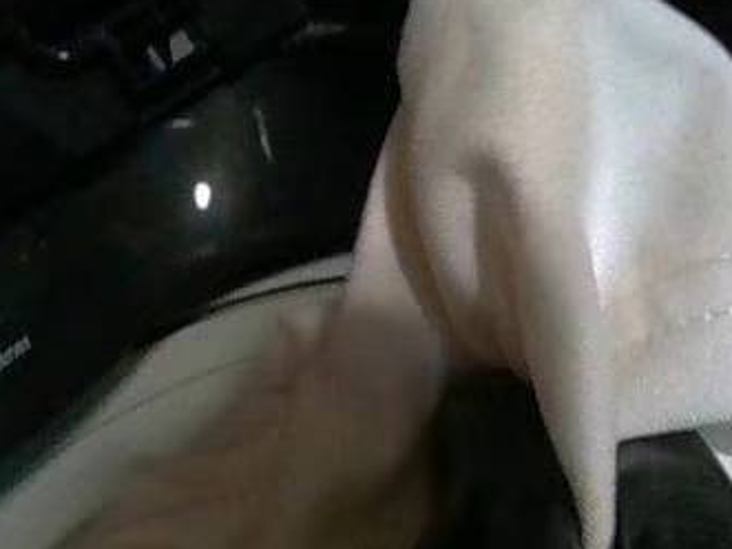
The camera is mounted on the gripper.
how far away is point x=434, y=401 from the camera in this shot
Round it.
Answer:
about 9 cm
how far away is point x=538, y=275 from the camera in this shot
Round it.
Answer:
about 8 cm
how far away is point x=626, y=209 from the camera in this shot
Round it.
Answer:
about 8 cm
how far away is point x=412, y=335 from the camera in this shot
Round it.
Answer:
about 10 cm
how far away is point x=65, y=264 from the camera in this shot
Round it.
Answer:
about 41 cm
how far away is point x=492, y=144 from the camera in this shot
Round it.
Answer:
about 9 cm
